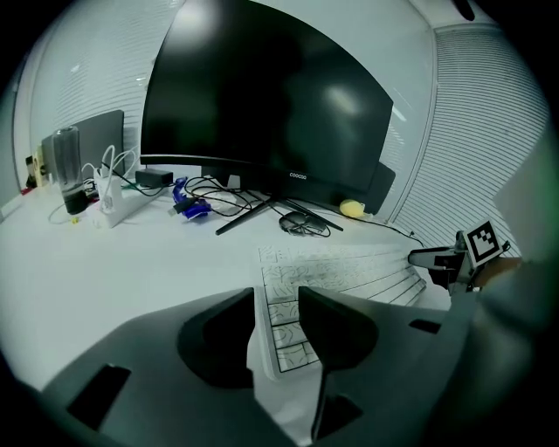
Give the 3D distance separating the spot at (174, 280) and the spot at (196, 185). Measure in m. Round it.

0.27 meters.

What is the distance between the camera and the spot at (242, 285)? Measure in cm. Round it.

15 centimeters.

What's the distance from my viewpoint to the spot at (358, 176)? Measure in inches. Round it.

14 inches.

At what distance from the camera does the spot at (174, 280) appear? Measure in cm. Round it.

13 centimeters.

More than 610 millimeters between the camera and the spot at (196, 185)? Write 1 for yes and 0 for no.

0

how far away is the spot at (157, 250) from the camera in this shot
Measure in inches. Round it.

6 inches.

